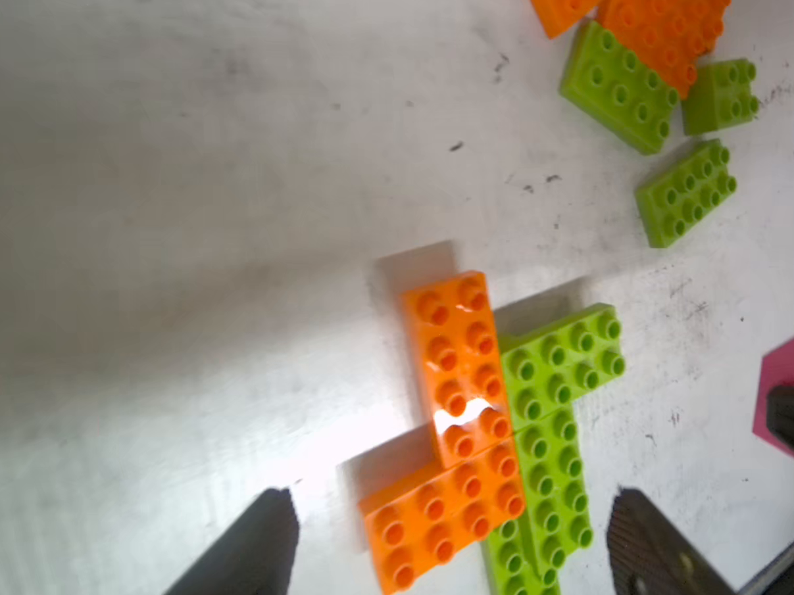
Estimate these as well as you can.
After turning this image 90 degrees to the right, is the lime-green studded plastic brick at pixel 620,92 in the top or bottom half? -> bottom
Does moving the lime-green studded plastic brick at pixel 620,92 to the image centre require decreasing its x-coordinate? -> yes
